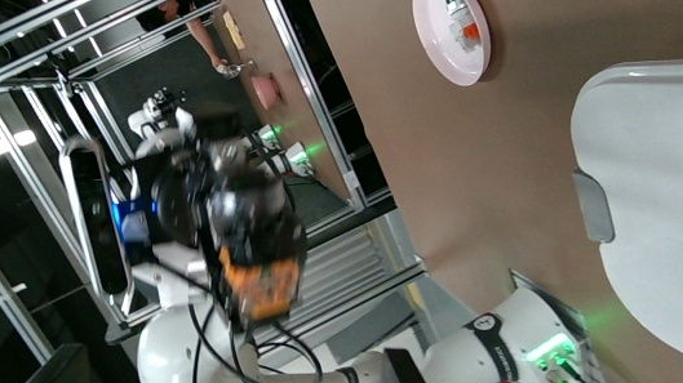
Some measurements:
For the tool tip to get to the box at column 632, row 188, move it 27.6cm to the right, 2.8cm up and 20.2cm forward.
